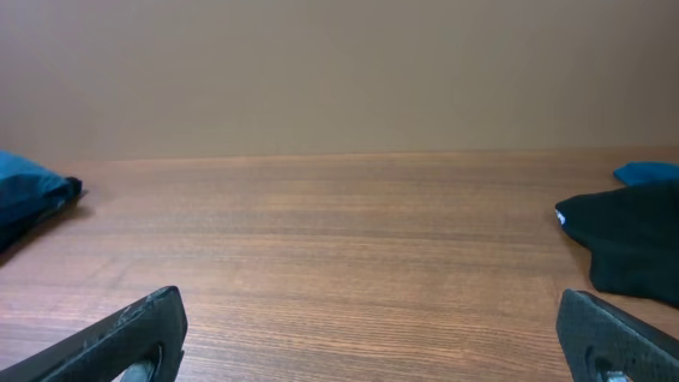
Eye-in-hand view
Input: is the gripper right of the fabric at (673, 233)
Output: no
Input: How far into the scene is the fabric at (673, 233), counting from the camera?
Output: The fabric at (673, 233) sits about 14.1 inches away.
